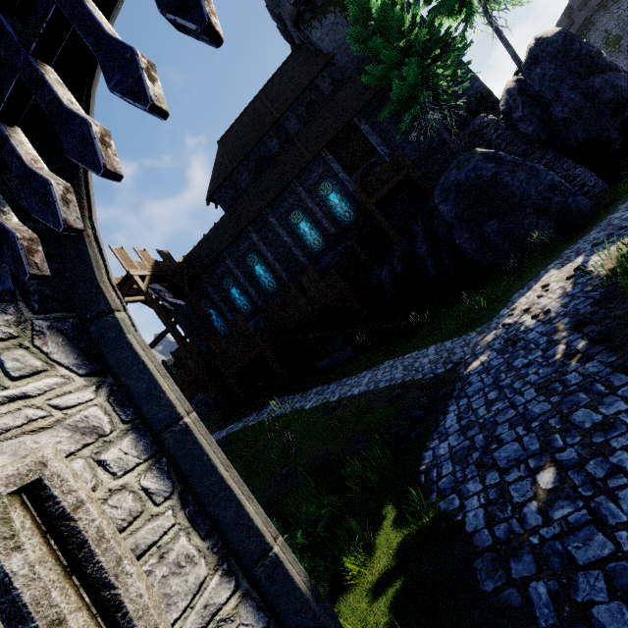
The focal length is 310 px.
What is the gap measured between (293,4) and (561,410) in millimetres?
32640

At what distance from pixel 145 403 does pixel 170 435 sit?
1.15 ft

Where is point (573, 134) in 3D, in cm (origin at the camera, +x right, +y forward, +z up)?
(1386, 1677, 956)

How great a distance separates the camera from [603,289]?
7.17m

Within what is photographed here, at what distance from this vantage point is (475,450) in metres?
5.16

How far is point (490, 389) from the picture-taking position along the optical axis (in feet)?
21.9

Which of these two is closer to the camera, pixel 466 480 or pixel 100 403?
pixel 100 403

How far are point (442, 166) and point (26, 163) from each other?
72.9ft

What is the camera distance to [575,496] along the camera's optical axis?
10.9ft

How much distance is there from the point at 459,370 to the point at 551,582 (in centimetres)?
641

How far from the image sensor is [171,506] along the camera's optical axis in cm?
249

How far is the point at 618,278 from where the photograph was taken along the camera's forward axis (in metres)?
6.78

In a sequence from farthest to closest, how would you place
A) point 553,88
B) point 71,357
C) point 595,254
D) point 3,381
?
point 553,88
point 595,254
point 71,357
point 3,381

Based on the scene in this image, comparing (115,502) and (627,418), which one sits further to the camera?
(627,418)

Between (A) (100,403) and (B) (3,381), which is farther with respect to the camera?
(A) (100,403)

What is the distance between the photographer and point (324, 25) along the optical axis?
24.5 metres

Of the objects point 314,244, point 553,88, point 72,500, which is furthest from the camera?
point 314,244

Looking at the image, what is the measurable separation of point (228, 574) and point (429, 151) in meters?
23.6

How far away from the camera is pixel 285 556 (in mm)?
2723

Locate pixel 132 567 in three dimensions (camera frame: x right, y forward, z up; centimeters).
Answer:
(-117, 203, -164)

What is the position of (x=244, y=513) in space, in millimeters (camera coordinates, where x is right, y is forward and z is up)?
(-594, 2695, -1714)

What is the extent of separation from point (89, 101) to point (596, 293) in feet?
32.0

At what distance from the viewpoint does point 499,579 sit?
310 centimetres
